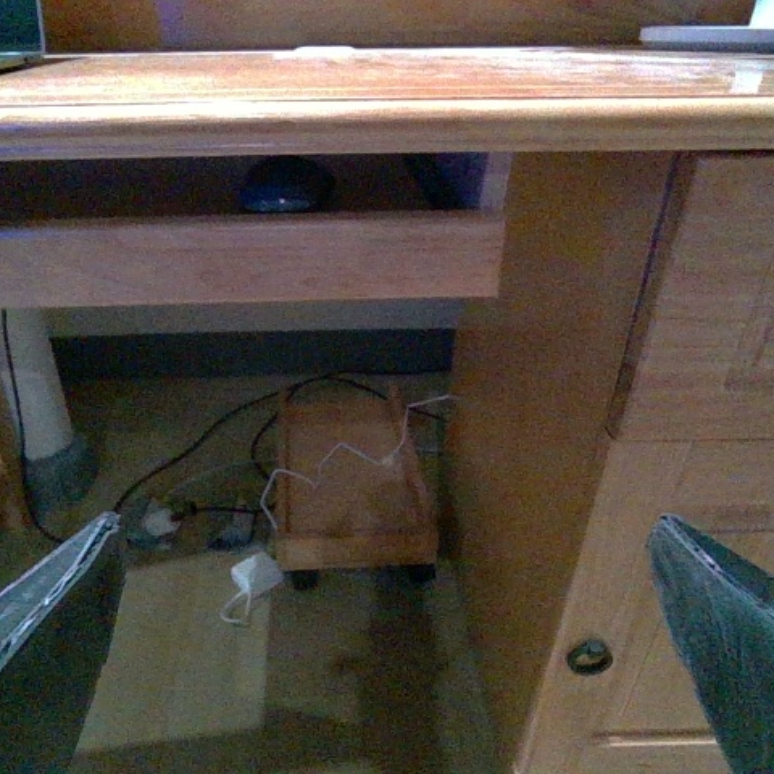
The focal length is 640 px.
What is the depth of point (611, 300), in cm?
45.7
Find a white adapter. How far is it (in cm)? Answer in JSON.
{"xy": [252, 576], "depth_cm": 113.2}
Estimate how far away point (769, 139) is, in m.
0.333
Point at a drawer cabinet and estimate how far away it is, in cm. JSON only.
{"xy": [749, 323], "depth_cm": 40.8}
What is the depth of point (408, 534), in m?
1.099
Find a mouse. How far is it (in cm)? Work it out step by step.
Position in the image: (286, 186)
Endpoints: (242, 185), (334, 185)
Span in pixels = 334 - 242 = 92 px
True span ~ 5.4 cm
Distance from the camera = focal length * true span / span in pixels = 640 * 5.4 / 92 = 37.6 cm
